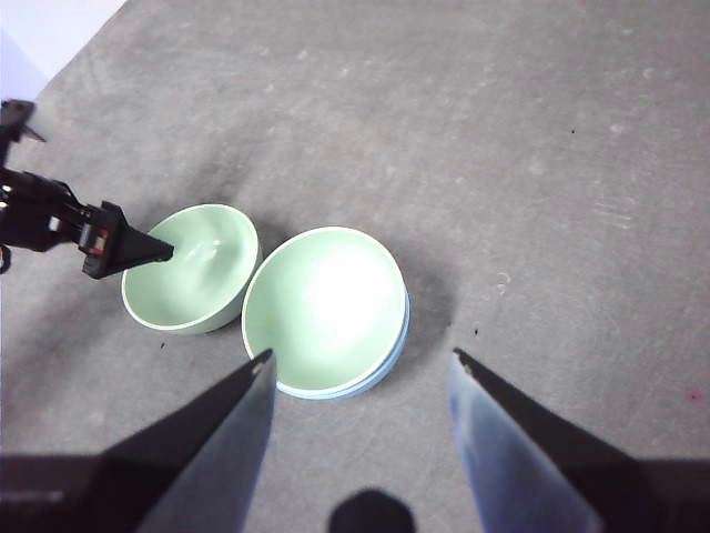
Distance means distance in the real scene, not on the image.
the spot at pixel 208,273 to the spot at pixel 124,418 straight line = 0.153 metres.
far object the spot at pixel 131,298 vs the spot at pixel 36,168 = The spot at pixel 36,168.
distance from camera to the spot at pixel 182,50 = 0.751 metres.
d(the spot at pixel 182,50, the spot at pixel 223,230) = 0.396 metres.
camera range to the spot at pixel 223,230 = 0.509 metres.
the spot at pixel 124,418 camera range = 0.458 metres.
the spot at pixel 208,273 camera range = 0.512 metres.
